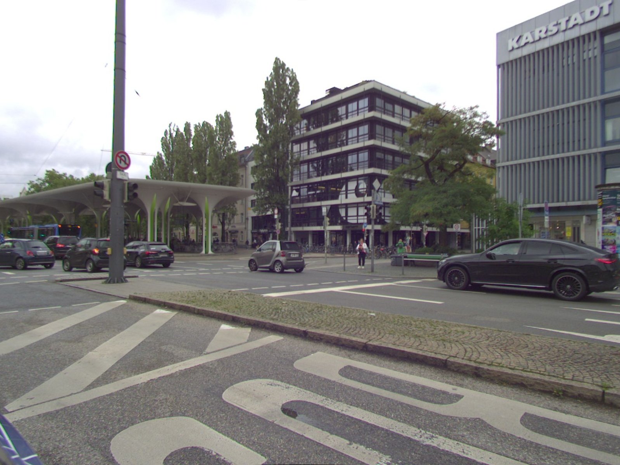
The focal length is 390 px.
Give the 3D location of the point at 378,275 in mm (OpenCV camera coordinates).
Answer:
(3090, 1887, 17670)

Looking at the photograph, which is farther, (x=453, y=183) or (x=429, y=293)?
(x=453, y=183)

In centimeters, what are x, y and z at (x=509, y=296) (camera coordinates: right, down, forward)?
(538, 167, 1051)

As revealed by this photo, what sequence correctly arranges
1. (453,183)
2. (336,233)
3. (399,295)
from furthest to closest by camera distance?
(336,233)
(453,183)
(399,295)

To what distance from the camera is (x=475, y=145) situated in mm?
20734

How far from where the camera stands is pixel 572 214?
32304 mm

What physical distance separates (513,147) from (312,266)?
2739cm

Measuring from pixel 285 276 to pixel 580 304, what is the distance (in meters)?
10.9

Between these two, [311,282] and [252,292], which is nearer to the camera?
[252,292]

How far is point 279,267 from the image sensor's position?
1808 centimetres

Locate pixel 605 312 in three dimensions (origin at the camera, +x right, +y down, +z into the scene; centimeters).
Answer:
(607, 159, 804)

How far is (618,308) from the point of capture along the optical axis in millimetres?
8831

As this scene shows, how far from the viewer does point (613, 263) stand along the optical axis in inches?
368

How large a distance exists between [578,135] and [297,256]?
28.0 meters

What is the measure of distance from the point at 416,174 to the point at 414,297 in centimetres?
1741

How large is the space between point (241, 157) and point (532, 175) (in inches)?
2156

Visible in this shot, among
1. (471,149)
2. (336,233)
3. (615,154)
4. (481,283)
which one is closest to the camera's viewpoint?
(481,283)

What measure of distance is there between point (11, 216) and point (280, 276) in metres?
77.9

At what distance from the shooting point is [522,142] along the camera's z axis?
34790mm

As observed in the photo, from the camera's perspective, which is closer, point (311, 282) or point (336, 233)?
point (311, 282)

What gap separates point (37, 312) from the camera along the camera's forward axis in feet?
24.8

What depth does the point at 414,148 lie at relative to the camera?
884 inches

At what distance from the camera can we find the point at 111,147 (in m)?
11.9
